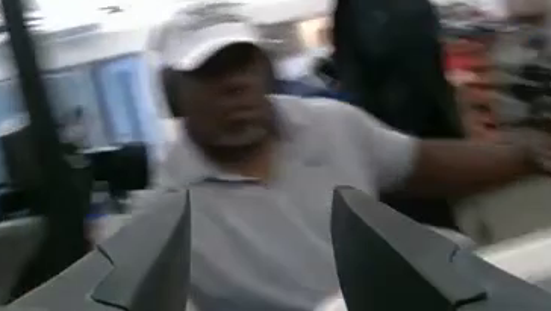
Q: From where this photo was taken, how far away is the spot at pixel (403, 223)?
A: The camera is 8.8 centimetres from the spot at pixel (403, 223).
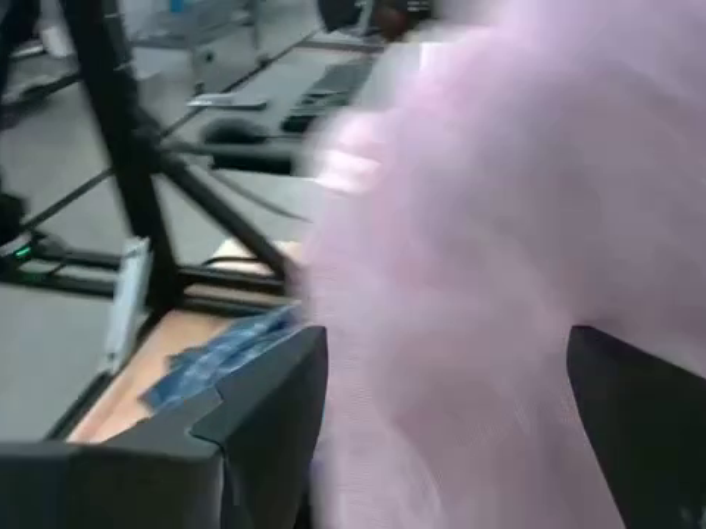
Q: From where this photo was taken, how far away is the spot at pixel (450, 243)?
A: The camera is 11.5 centimetres from the spot at pixel (450, 243).
